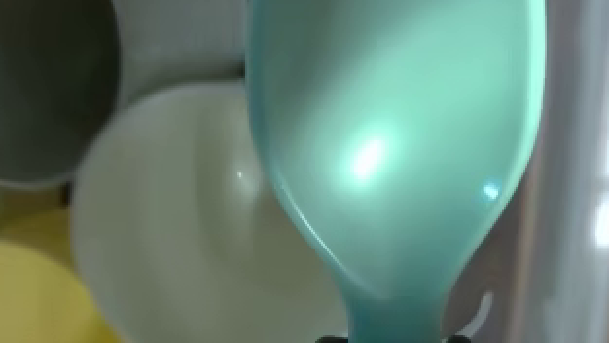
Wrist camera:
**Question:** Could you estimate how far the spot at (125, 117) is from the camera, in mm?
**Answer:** 152 mm

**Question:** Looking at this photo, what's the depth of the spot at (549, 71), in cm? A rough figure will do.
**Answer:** 20 cm

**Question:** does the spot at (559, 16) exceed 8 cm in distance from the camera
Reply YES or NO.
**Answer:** YES

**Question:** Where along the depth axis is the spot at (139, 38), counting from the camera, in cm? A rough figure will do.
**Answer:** 15 cm

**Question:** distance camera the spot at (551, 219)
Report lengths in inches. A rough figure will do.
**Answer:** 8 in

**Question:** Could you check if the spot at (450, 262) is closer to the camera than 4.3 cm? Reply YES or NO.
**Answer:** NO

